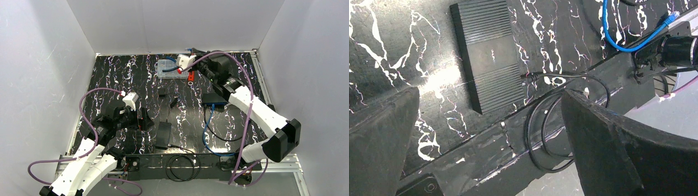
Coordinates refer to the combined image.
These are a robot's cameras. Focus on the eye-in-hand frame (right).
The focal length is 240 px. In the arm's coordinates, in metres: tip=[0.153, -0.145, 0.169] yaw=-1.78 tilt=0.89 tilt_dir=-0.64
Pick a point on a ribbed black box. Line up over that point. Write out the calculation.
Ribbed black box: at (487, 52)
Going straight down, the gripper lands at: (430, 68)
Error right in the picture ≈ 0.065 m
Error up in the picture ≈ 0.020 m
Picture right, in the arm's axes = (cos(yaw), sin(yaw)) = (cos(-1.78), sin(-1.78)) = (-0.208, -0.978)
Picture up, in the arm's axes = (-sin(yaw), cos(yaw)) = (0.978, -0.208)
Move = error right × picture right + error up × picture up = 0.065 × (-0.208, -0.978) + 0.020 × (0.978, -0.208) = (0.006, -0.068) m
New position = tip + move = (0.153, -0.145) + (0.006, -0.068) = (0.159, -0.213) m
Distance to move = √(0.006² + (-0.068)²) = 0.068 m
Lined up before the move (within 0.02 m)? 0.068 ≥ 0.02, so no
